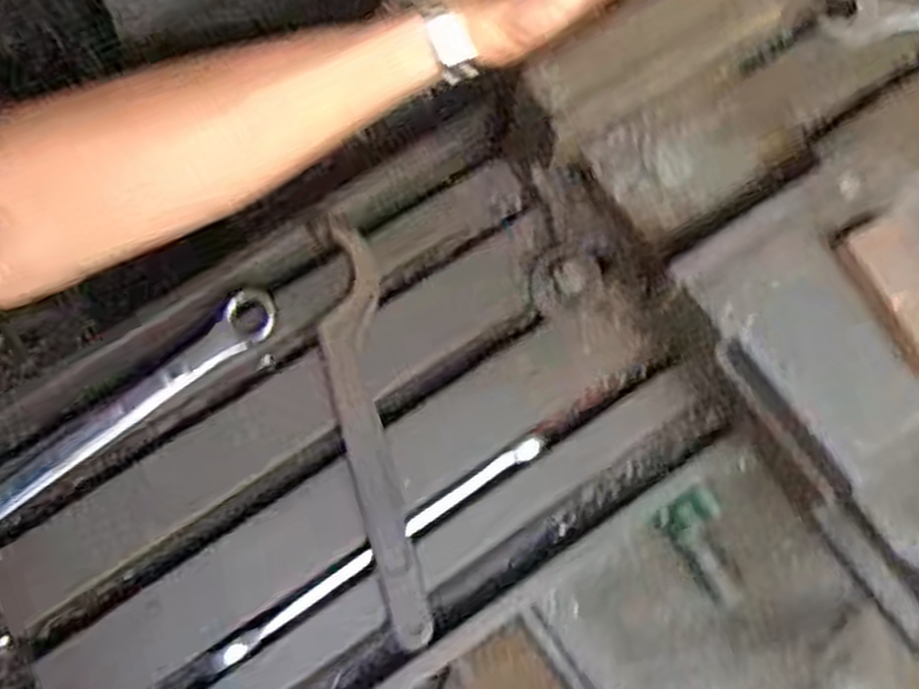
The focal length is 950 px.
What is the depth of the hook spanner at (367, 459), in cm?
54.8
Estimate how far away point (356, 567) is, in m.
0.520
